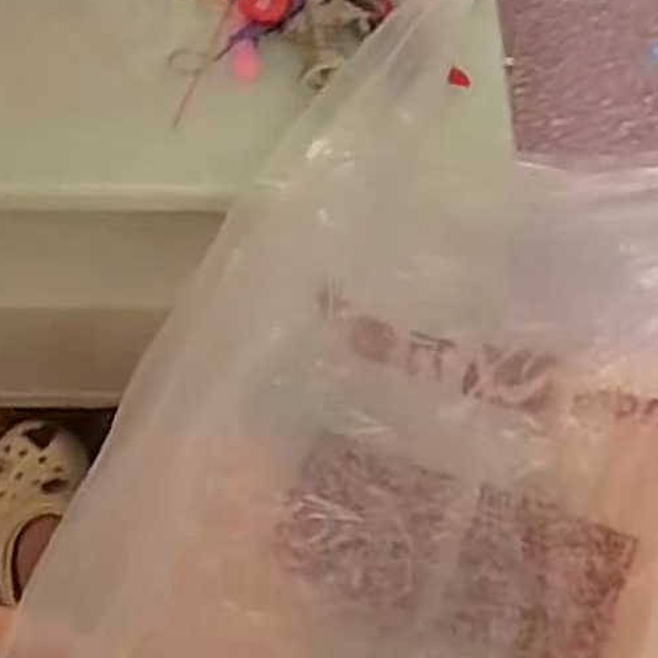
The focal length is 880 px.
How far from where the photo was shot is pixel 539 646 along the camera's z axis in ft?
1.244

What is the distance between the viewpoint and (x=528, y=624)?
1.247 ft

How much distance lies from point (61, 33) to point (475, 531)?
426mm

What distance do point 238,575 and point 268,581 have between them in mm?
13

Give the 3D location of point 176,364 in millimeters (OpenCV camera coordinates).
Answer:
(-72, 17, 421)

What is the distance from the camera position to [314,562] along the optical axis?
38.3cm

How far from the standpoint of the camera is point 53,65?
59.0cm

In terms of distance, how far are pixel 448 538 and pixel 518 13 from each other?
119.4cm

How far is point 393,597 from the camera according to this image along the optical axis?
1.244 ft

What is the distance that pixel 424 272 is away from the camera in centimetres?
45.2

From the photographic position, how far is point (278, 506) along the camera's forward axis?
1.288 ft

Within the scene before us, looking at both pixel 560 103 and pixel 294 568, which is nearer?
pixel 294 568

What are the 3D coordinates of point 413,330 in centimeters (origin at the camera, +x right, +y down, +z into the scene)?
(4.3, 0.1, 44.9)

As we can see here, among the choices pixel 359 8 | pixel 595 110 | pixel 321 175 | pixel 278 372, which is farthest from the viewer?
pixel 595 110

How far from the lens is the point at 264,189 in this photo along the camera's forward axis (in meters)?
0.476

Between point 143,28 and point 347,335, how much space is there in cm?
30.5

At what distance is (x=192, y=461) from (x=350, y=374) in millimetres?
94

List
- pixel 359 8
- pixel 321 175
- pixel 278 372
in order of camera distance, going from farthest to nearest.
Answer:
pixel 359 8 > pixel 321 175 > pixel 278 372

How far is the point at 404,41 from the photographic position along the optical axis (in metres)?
0.540

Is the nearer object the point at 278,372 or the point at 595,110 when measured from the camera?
the point at 278,372

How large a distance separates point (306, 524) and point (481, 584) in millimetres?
79

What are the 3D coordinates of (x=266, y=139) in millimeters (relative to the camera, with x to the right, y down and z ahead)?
(-36, -111, 514)

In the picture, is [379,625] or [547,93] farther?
[547,93]
